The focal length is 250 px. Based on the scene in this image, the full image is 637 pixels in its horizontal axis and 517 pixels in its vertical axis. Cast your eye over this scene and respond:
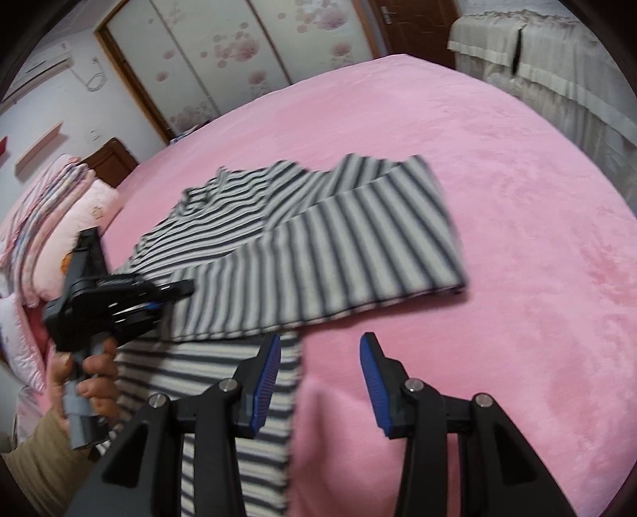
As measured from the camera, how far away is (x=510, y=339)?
12.2 cm

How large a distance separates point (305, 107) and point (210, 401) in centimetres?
70.2

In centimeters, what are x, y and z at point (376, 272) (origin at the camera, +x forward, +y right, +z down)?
(17.8, 4.3, -0.2)

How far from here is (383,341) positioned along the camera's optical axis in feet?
0.52

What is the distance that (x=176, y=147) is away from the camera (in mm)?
1154

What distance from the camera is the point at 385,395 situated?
0.07 m

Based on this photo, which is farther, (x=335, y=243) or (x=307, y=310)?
(x=335, y=243)

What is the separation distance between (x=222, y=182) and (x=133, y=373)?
0.34 metres

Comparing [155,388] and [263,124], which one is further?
[263,124]

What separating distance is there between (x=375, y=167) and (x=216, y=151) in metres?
0.58

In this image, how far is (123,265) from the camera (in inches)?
16.48

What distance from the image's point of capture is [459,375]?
4.94 inches

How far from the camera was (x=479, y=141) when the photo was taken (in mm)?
230

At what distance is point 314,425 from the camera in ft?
0.47

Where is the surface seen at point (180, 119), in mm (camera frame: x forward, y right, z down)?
(1736, -1376, -1535)

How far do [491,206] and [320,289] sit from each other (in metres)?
0.17

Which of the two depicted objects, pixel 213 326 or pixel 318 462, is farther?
pixel 213 326
